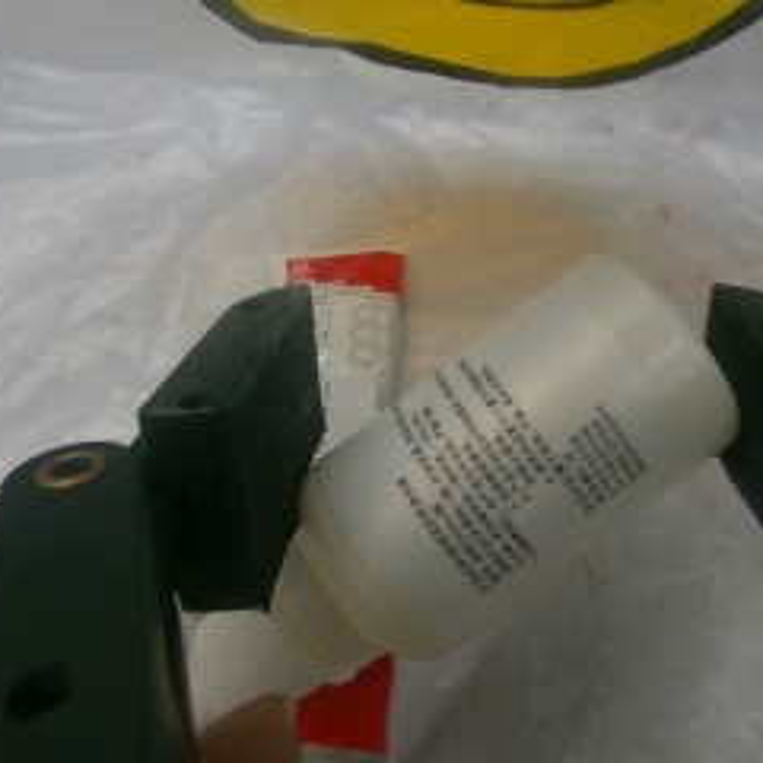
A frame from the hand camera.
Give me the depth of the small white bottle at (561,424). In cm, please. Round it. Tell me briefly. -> The small white bottle at (561,424) appears at a camera distance of 8 cm.
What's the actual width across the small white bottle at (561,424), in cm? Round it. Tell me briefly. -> The small white bottle at (561,424) measures 3 cm across.
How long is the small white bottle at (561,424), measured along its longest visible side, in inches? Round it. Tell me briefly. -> At full length, the small white bottle at (561,424) measures close to 3 in.
